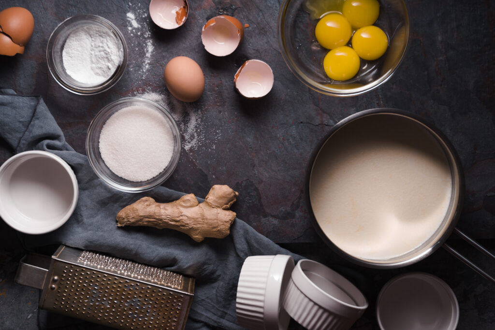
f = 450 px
sensor-to-glass bowl of sugar at pixel column 133, row 144 distance (cm): 52.0
depth reading for the broken egg shell piece at pixel column 222, row 35 (cm): 51.6
lens-to-ginger root distance (cm): 49.8
the broken egg shell piece at pixel column 222, row 35 ↔ the clear glass bowl at pixel column 100, row 161 distance (cm): 20.5
depth to the clear glass bowl at pixel column 100, row 161 (cm): 52.8
lens-to-point column 123, row 77 distance (cm): 52.6
